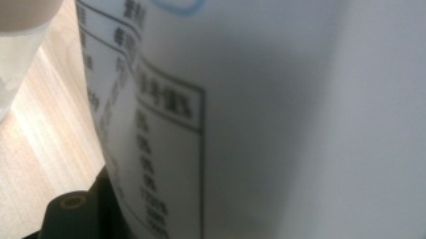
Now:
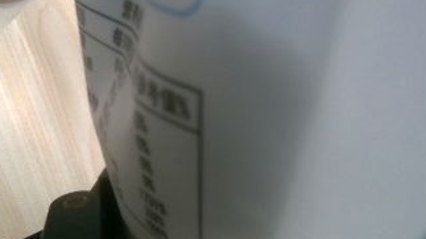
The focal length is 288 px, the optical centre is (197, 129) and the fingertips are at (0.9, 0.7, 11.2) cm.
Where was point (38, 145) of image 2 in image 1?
[80, 162]
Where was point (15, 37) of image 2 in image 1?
[48, 71]
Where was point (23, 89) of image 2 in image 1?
[60, 115]
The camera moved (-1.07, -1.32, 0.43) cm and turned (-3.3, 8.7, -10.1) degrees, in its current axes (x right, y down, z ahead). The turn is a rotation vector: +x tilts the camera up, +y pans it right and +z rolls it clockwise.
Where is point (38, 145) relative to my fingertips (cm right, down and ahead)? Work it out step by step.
Match in image 1: (80, 162)
Lens distortion: small
Corrected for the turn = (80, 162) rotated by (3.3, -8.7, 10.1) degrees = (23, 121)
Disparity in y = 121 − 145 = -24 px
Pixels from centre = 121 − 129 = -8 px
Depth = (focal length × move down − pixels from centre × move ahead) ÷ disparity = (288 × (-1.32) − (-8) × 0.43) ÷ (-24) = (-380.16 − (-3.44)) ÷ (-24) = -376.72 ÷ (-24) = 15.7 cm
Right of the camera = (x − centre x) × depth ÷ focal length = (38 − 197) × 15.7 ÷ 288 = -8.7 cm
Down from the camera = (y − centre y) × depth ÷ focal length = (145 − 129) × 15.7 ÷ 288 = 0.9 cm
From the fingertips = (right, down, depth) − fingertips = (-8.7, 0.9, 15.7) − (0.9, 0.7, 11.2) = (-9.6, 0.2, 4.5) cm
Would closing now pinch that exact spot? no
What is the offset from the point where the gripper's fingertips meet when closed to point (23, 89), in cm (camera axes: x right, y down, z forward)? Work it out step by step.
Match in image 1: (60, 115)
Lens distortion: small
Corrected for the turn = (60, 115) rotated by (3.3, -8.7, 10.1) degrees = (7, 66)
Disparity in y = 66 − 89 = -23 px
Pixels from centre = 66 − 129 = -63 px
Depth = (focal length × move down − pixels from centre × move ahead) ÷ disparity = (288 × (-1.32) − (-63) × 0.43) ÷ (-23) = (-380.16 − (-27.09)) ÷ (-23) = -353.07 ÷ (-23) = 15.4 cm
Right of the camera ≈ -9.5 cm
Down from the camera ≈ -2.1 cm
From the fingertips = (right, down, depth) − fingertips = (-9.5, -2.1, 15.4) − (0.9, 0.7, 11.2) = (-10.4, -2.8, 4.2) cm
Would closing now pinch that exact spot? no
